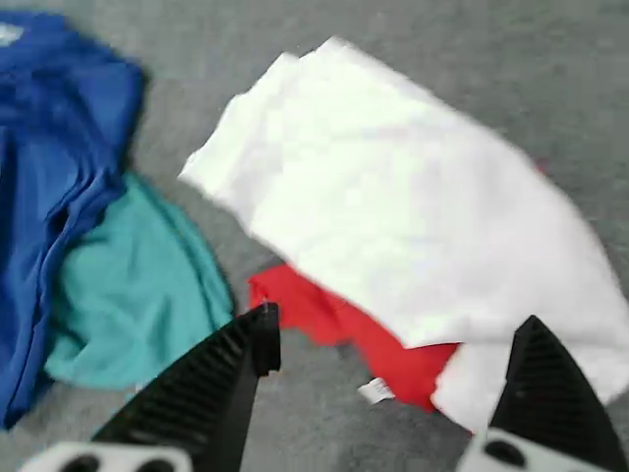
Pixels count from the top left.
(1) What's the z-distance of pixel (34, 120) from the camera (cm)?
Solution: 29.7
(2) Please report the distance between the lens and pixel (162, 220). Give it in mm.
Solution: 295
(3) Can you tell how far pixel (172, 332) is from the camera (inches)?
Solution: 11.2
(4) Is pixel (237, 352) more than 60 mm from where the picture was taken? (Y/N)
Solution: Y.
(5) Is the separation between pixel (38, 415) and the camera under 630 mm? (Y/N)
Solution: Y.
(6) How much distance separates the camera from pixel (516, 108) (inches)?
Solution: 11.7
